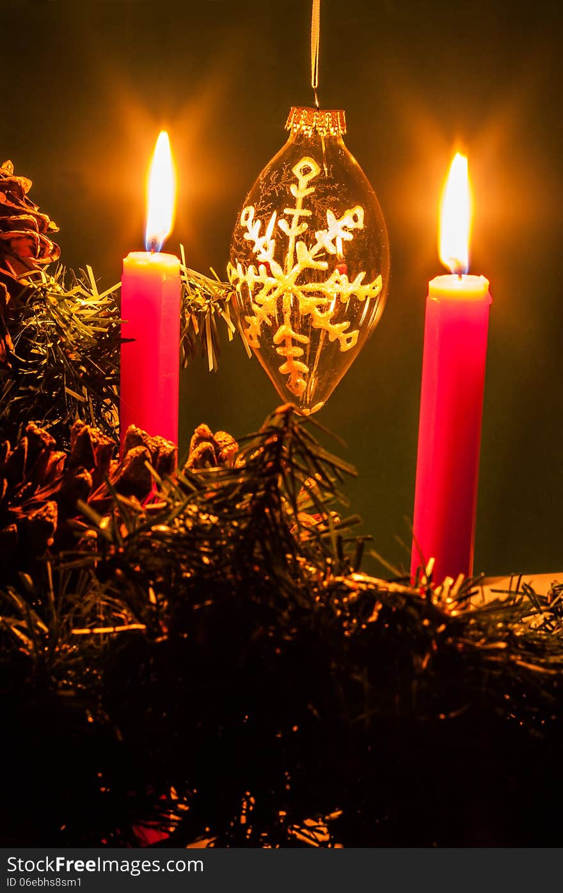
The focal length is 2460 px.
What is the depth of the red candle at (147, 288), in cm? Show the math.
Edges: (161, 133), (155, 436)
True span ~ 10.3 cm
Apparent span = sqrt((161 - 155)**2 + (436 - 133)**2) = 303 px
Distance = focal length * true span / apparent span = 2460 * 10.3 / 303 = 83.6 cm
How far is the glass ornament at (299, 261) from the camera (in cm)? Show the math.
Edges: (337, 110), (301, 413)
True span ~ 11.1 cm
Apparent span = sqrt((337 - 301)**2 + (413 - 110)**2) = 305 px
Distance = focal length * true span / apparent span = 2460 * 11.1 / 305 = 89.5 cm
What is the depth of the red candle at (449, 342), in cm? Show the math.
Edges: (467, 159), (438, 582)
True span ~ 13.9 cm
Apparent span = sqrt((467 - 438)**2 + (582 - 159)**2) = 424 px
Distance = focal length * true span / apparent span = 2460 * 13.9 / 424 = 80.6 cm
